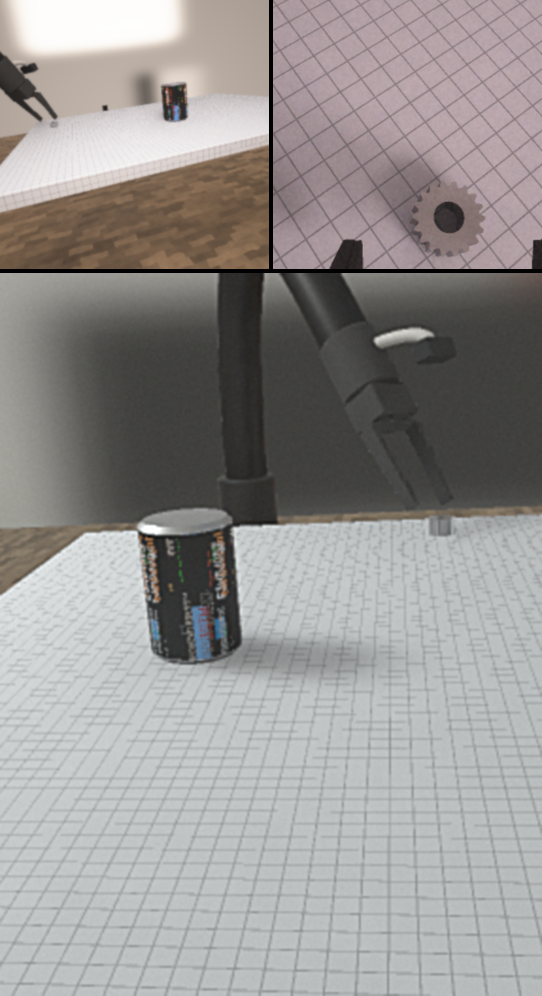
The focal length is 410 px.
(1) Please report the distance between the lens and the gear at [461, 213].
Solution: 6.9 inches
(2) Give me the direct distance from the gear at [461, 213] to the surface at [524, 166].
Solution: 1.8 inches
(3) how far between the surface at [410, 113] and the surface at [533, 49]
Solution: 3.1 inches
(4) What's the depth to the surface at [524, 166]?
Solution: 7.8 inches
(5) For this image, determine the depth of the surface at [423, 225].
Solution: 6.7 inches
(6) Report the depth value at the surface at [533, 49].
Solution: 8.6 inches
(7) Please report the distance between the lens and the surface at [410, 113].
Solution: 8.0 inches
